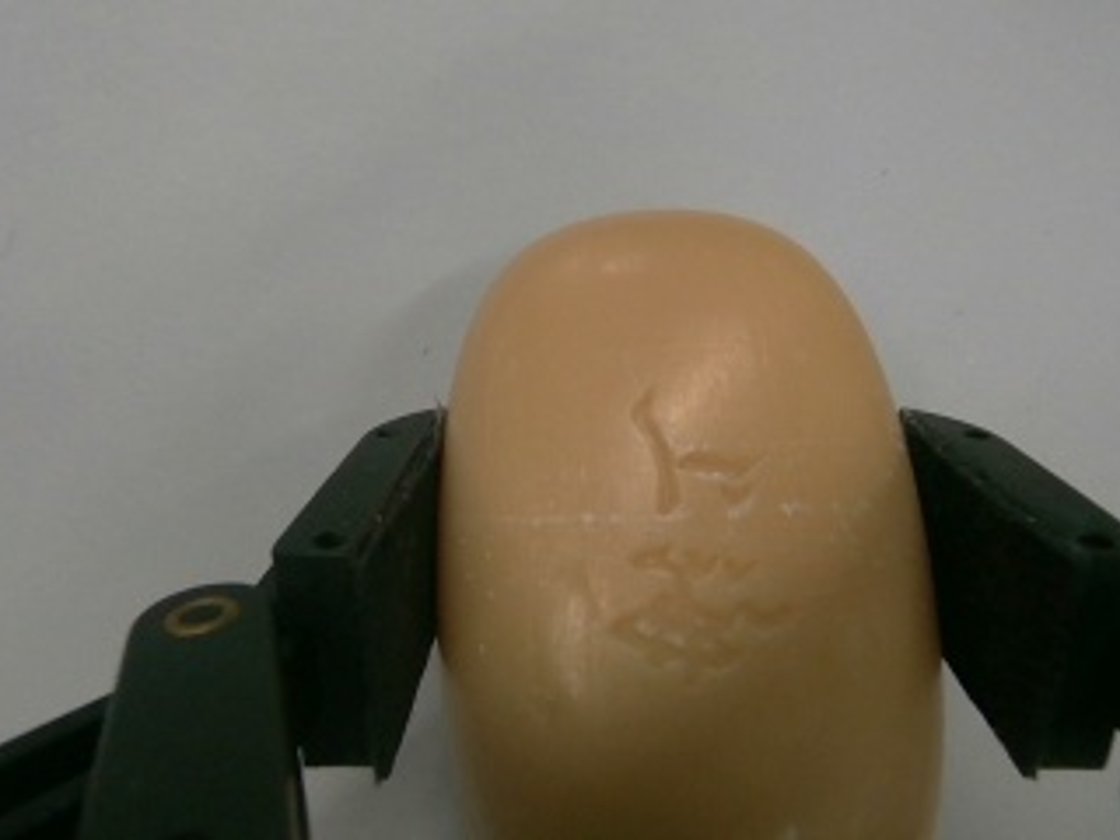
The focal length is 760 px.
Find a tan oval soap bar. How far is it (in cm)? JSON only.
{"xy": [691, 624], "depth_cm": 7.4}
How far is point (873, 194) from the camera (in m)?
0.144
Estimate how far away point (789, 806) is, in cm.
7.2
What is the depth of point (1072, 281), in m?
0.138
